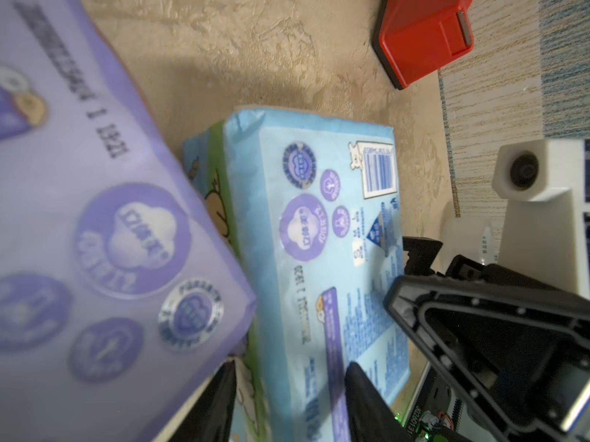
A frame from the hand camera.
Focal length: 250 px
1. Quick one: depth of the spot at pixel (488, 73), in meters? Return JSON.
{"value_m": 0.350}
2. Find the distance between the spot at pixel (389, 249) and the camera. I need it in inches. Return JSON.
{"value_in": 4.6}
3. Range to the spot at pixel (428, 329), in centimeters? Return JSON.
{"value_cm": 10.6}
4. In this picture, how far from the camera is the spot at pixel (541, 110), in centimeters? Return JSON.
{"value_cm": 33.7}
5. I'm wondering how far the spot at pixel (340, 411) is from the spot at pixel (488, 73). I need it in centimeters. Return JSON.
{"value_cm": 45.3}
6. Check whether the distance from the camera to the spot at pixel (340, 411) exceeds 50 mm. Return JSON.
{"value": true}
